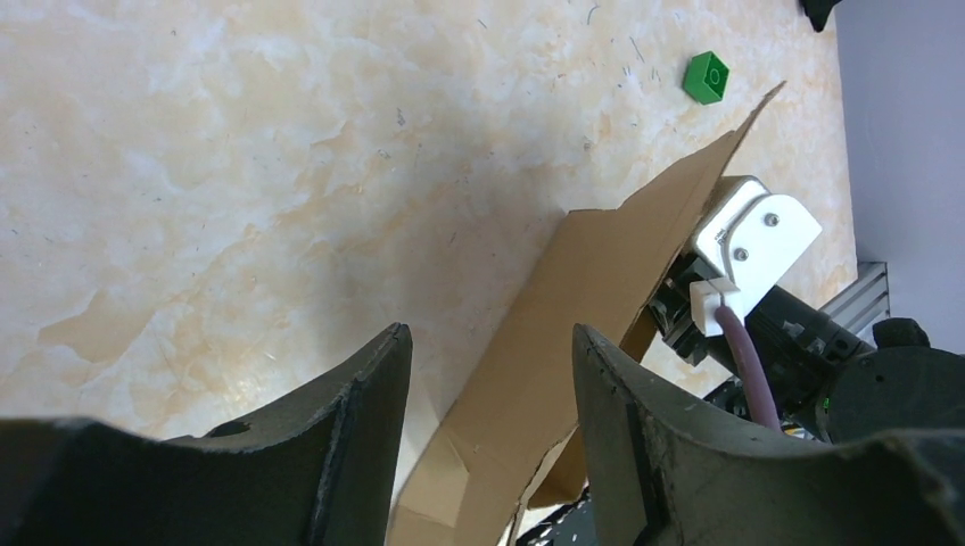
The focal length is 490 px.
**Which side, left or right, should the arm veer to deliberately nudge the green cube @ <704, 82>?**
Right

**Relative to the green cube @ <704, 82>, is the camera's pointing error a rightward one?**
No

